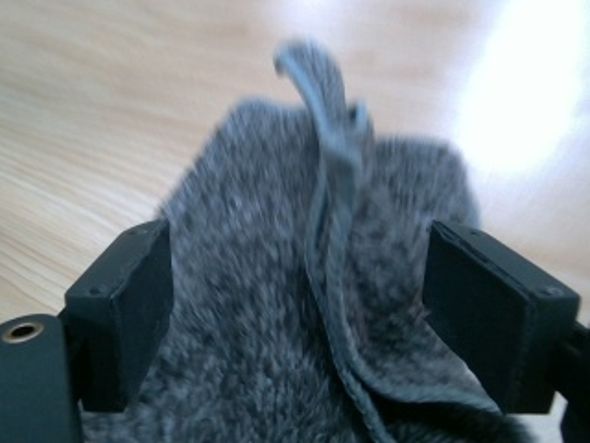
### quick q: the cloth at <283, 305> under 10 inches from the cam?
yes

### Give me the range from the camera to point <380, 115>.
8.8 inches

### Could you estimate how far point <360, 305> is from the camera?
5.5 inches

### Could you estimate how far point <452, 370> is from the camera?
4.5 inches

